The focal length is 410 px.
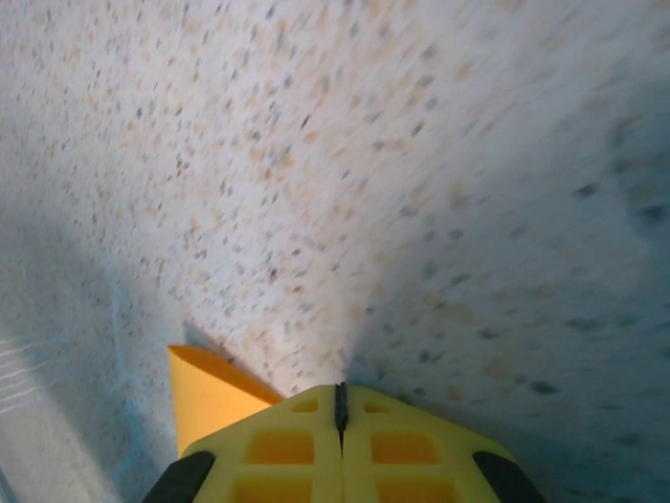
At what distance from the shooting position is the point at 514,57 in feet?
0.20

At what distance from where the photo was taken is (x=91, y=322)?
198 millimetres

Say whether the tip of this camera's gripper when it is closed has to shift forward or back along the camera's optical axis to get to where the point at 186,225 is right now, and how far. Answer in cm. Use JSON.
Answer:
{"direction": "forward", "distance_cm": 3.5}

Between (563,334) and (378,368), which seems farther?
(378,368)

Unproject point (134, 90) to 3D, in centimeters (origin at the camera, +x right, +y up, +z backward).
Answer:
(-6.7, 5.4, -13.4)

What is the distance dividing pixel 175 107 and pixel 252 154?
3.7cm

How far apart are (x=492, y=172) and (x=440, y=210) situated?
0.01 metres

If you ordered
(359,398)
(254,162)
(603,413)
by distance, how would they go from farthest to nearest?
(254,162) > (359,398) > (603,413)

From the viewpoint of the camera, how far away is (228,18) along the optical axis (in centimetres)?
9.9

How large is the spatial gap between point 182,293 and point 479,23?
11.5 centimetres

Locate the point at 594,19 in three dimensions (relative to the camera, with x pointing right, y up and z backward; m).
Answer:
(0.035, 0.032, -0.054)

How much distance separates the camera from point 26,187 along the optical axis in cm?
22.8

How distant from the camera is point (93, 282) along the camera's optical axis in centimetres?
18.7

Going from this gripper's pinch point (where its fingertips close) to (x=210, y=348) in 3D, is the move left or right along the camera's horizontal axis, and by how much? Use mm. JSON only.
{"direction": "left", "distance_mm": 42}

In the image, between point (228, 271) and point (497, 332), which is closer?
point (497, 332)

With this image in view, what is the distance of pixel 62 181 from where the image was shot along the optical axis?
19.1cm

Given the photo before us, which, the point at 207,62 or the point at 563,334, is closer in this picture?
the point at 563,334

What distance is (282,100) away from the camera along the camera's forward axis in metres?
0.09

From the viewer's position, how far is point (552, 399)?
6.6 centimetres

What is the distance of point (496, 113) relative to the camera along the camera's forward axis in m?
0.06

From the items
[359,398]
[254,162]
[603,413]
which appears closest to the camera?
[603,413]

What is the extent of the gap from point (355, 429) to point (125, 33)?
13.9cm

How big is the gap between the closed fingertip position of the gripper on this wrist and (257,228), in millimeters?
49

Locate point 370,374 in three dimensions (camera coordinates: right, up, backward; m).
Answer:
(0.007, -0.026, -0.090)

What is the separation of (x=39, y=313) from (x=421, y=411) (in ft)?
0.89

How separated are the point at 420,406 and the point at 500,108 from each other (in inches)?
2.27

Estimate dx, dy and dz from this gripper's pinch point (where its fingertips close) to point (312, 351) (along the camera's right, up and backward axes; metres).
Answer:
(-0.007, 0.011, -0.008)
